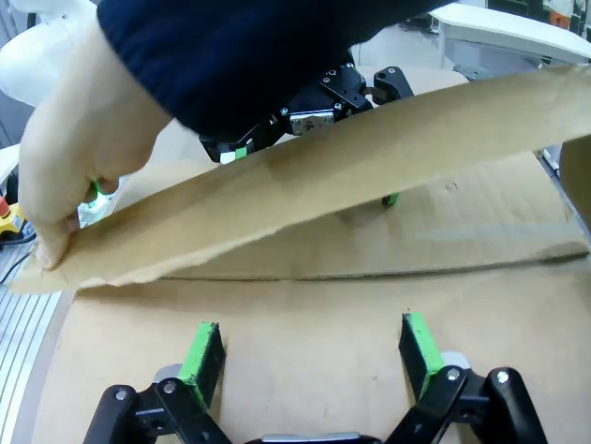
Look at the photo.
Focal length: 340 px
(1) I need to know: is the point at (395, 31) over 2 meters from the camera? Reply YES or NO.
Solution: YES
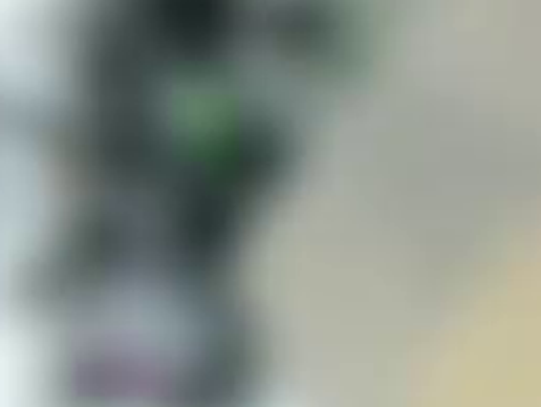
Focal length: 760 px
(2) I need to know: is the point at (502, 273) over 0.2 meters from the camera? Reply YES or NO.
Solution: YES
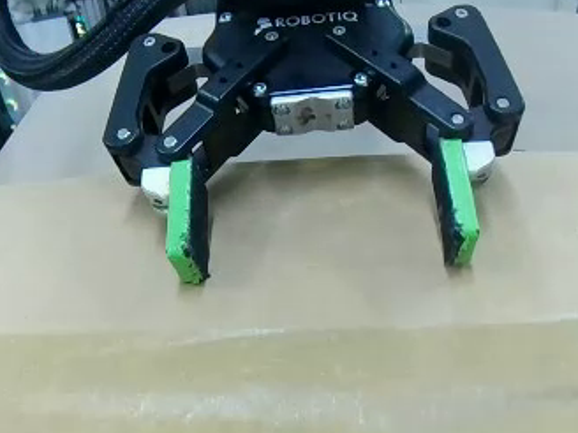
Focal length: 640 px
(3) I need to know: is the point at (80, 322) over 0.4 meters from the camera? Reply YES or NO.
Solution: NO
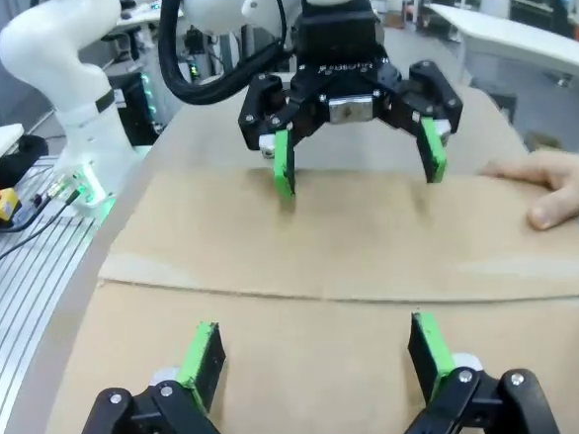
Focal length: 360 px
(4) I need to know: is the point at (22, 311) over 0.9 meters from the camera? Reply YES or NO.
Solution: NO
